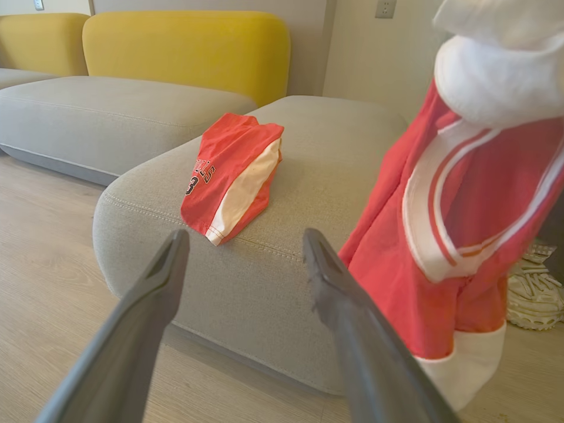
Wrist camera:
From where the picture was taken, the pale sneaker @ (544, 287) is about 75.1 cm away.
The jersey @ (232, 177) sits 41.1 cm from the camera.
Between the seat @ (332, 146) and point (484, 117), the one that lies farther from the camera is the seat @ (332, 146).
